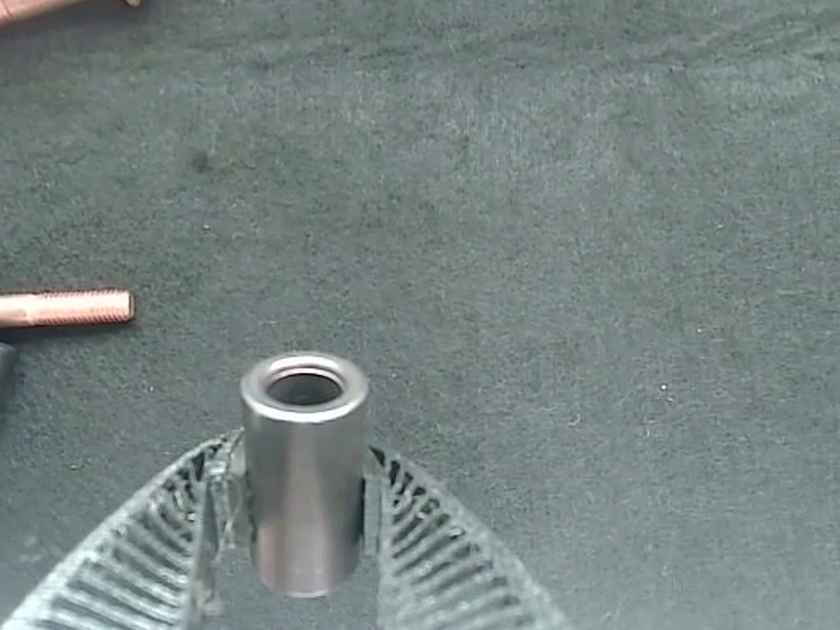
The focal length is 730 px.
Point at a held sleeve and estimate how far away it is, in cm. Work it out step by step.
Location: (306, 483)
Edges: (305, 352), (305, 596)
Apparent size = 596 - 352 = 244 px
Actual size: about 4.1 cm
Depth = focal length * actual size / apparent size = 730 * 4.1 / 244 = 12.3 cm
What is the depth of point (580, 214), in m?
0.223
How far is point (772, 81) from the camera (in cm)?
22.2
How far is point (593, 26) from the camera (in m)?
0.226
